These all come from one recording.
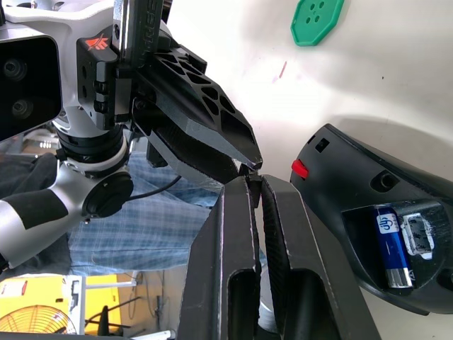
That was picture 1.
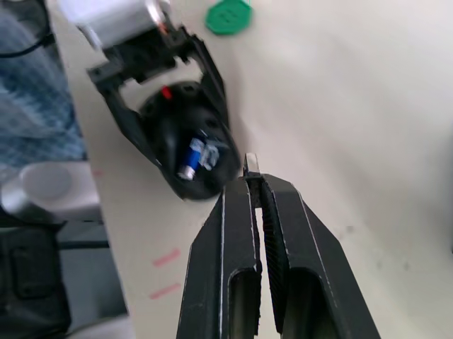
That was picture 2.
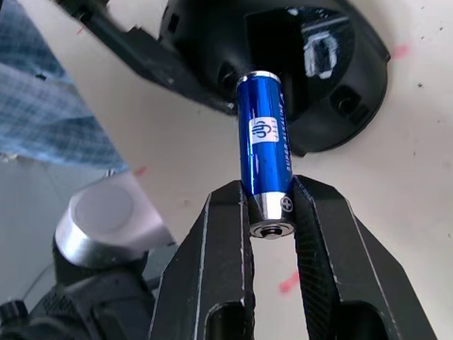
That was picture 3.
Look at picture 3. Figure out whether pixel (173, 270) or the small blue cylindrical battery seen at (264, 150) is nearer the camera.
It looks like pixel (173, 270) is nearer.
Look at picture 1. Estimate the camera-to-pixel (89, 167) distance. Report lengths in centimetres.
Maybe 27.6 cm.
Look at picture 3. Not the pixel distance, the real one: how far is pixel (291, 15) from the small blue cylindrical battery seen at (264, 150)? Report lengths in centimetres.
Approximately 6.2 cm.
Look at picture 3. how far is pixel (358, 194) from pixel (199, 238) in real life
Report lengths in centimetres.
About 8.4 cm apart.
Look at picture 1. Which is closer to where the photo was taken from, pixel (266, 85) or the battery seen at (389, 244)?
The battery seen at (389, 244), it seems.
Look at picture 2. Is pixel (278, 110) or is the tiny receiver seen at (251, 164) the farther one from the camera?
That's pixel (278, 110).
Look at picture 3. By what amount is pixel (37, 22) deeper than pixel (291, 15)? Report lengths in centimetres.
Pixel (37, 22) is farther by 12.7 cm.
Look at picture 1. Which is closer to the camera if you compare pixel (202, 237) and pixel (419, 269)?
pixel (202, 237)
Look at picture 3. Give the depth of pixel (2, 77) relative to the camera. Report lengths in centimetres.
Around 65.5 cm.
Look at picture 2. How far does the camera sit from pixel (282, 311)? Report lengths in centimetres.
Maybe 6.3 cm.
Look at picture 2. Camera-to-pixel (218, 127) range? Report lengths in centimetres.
That's 20.5 cm.
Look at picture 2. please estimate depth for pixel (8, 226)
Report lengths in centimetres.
It's roughly 35.8 cm from the lens.
